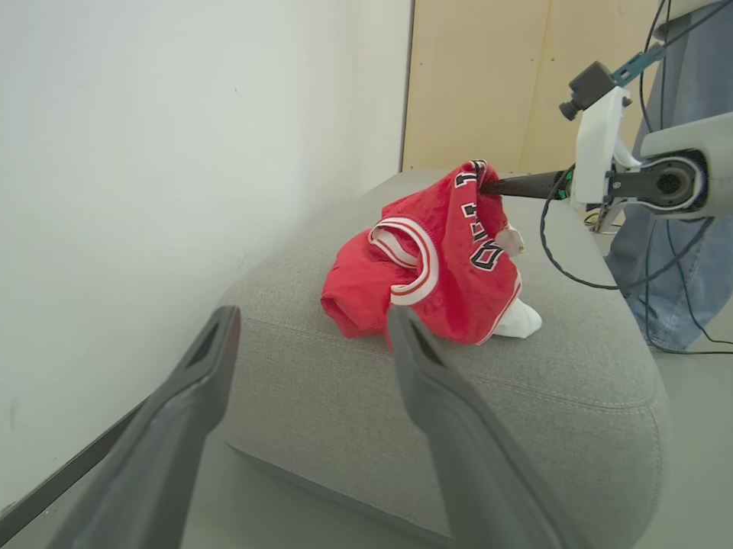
Question: Has pixel (82, 66) got more than 37 centimetres of space between it and the camera?
Answer: Yep

Question: I need to know which of pixel (487, 334) and pixel (137, 304) is farther from the camera.
Answer: Pixel (137, 304), by depth.

Question: Along the viewing direction, how far away is the clothing near (437, 267)?
Answer: The clothing near (437, 267) sits about 38.1 centimetres away.

Question: So how far is the clothing near (437, 267) from pixel (137, 304)?
Answer: Around 55.3 centimetres.

Question: What is the distance between the camera and pixel (510, 74)?
Answer: Roughly 185.9 centimetres from the viewpoint.

Question: What is the depth separation between pixel (424, 525) and pixel (302, 83), the farther of the two?
Answer: Estimated 57.1 centimetres.

Question: Tell me how far into the scene pixel (408, 227) sits, measured from the camera.
Answer: Close to 41.2 centimetres.

